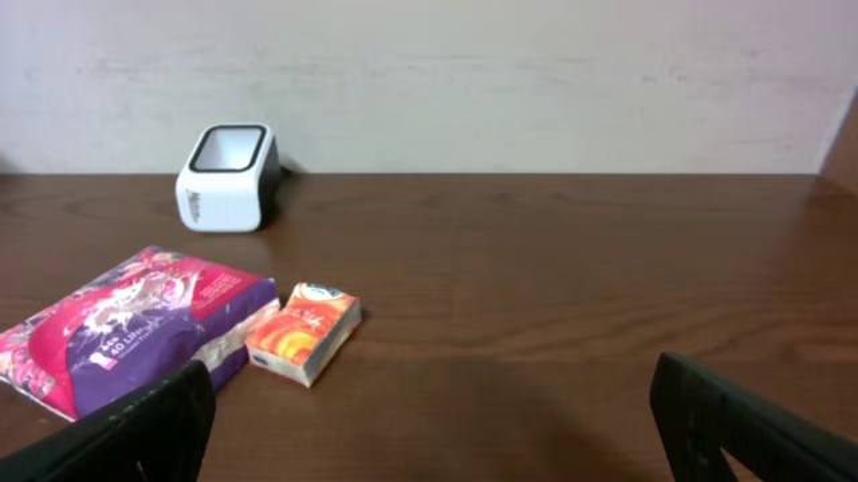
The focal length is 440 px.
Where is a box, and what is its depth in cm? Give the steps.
Location: (296, 340)
Edge pixels: (272, 370), (334, 289)
Size in pixels = √((334 - 272)² + (370 - 289)²) = 102 px
Real size ≈ 7.0 cm
Distance = focal length × real size / size in pixels = 440 × 7.0 / 102 = 30.2 cm
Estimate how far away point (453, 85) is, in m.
0.539
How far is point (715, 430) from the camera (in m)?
0.076
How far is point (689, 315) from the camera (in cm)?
35.0
